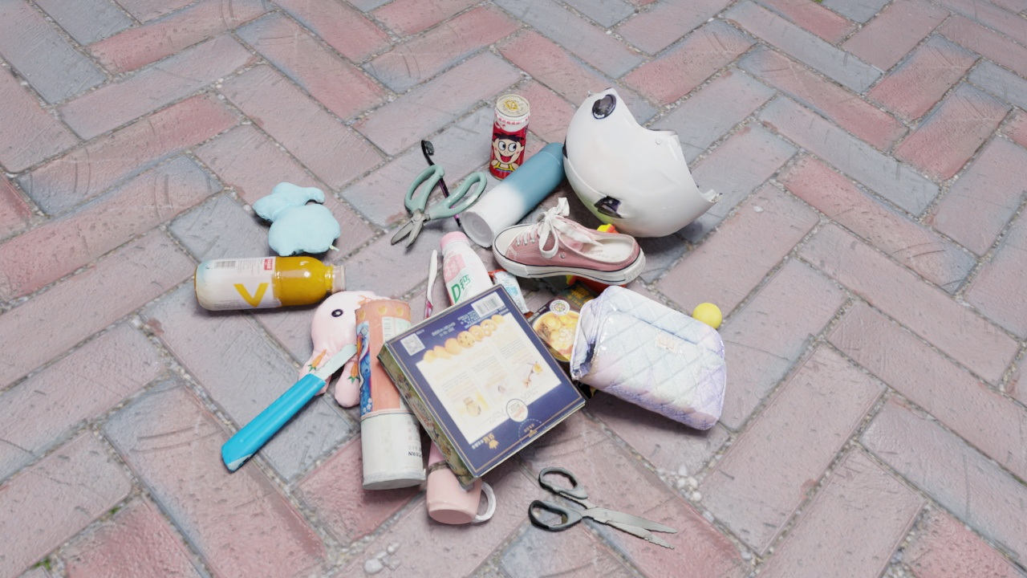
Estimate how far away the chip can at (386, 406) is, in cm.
86.7
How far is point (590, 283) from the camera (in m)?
1.001
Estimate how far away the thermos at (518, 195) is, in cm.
112.4
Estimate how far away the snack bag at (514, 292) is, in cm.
102.7
